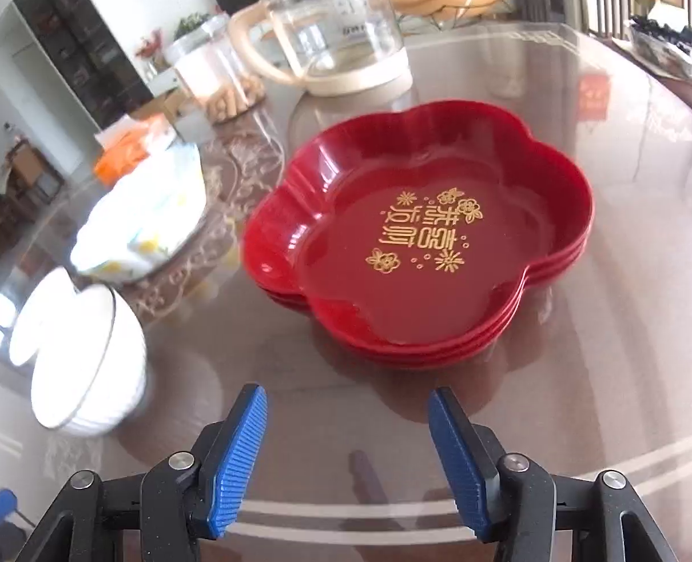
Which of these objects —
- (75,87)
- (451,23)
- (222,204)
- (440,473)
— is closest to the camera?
(440,473)

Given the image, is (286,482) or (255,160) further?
(255,160)

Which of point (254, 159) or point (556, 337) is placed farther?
point (254, 159)

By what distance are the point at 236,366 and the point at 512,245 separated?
0.175 meters

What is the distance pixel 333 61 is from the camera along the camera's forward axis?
0.386m

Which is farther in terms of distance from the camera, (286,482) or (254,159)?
(254,159)

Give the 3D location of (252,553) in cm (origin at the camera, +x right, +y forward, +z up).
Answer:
(-4.7, 13.5, -13.7)

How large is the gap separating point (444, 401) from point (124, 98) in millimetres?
3699

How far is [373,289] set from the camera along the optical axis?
0.183 meters

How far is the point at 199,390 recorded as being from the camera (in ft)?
0.673

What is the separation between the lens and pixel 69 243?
466mm

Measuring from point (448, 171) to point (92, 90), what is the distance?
3.800 metres

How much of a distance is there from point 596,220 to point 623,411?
123 millimetres

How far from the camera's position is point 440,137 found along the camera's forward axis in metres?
0.225

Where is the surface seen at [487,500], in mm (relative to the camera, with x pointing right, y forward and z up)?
(31, 62, -47)

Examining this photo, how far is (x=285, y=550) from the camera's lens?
5.23 inches

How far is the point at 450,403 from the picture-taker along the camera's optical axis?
3.85 inches

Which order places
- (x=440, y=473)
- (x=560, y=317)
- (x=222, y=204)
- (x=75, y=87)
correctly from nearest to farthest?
(x=440, y=473)
(x=560, y=317)
(x=222, y=204)
(x=75, y=87)

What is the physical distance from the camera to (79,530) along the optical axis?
42mm

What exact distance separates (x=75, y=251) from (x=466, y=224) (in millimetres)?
368

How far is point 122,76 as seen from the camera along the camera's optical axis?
236.4 centimetres

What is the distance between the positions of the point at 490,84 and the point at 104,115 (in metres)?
3.754

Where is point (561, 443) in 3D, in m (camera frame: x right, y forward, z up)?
(0.098, 0.124, -0.071)
